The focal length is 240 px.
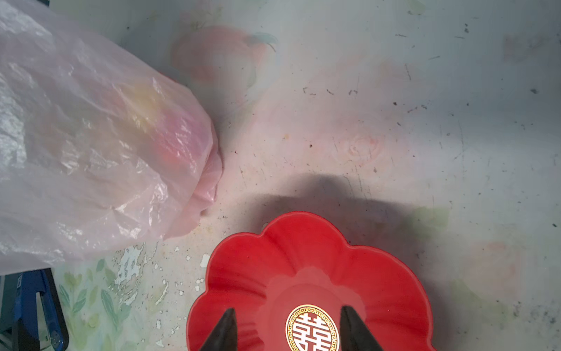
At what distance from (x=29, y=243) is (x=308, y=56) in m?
0.32

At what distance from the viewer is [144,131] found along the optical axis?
0.740ft

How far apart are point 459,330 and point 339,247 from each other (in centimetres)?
12.7

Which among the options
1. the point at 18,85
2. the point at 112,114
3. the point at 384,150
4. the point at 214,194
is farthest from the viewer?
the point at 214,194

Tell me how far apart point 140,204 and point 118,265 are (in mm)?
221

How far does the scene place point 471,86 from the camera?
0.22m

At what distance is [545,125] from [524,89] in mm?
33

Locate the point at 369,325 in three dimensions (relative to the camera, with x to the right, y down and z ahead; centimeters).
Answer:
(8.9, 14.0, 22.8)

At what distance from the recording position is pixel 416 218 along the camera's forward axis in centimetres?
22.5

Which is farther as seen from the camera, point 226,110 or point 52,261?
point 226,110

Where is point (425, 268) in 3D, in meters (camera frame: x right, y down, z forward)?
(0.138, 0.083, 0.218)

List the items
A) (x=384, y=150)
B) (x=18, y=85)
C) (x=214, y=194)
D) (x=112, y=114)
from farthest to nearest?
(x=214, y=194), (x=384, y=150), (x=112, y=114), (x=18, y=85)

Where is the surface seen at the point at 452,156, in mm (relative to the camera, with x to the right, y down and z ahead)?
(162, -17, 218)

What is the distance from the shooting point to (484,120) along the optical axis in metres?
0.21

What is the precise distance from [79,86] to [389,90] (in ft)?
0.92

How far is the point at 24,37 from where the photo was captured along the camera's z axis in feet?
0.57

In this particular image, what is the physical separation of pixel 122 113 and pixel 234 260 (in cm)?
17.2

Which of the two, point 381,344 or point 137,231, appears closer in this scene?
point 381,344

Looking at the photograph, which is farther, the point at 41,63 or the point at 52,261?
the point at 52,261

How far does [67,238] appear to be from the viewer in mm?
222

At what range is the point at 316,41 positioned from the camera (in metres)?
0.28

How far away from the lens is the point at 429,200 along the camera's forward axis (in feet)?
0.73

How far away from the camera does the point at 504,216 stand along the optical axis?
0.20 m
